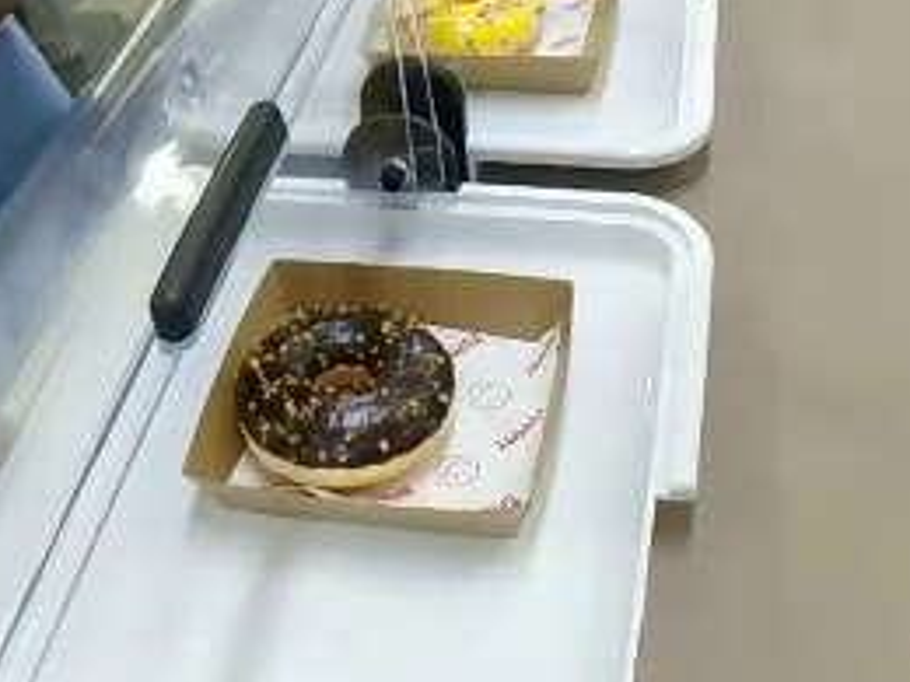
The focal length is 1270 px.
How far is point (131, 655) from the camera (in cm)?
46.3
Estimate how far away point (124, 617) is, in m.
0.473
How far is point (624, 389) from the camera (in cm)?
56.6
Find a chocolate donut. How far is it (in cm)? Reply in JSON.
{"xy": [341, 389], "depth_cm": 54.2}
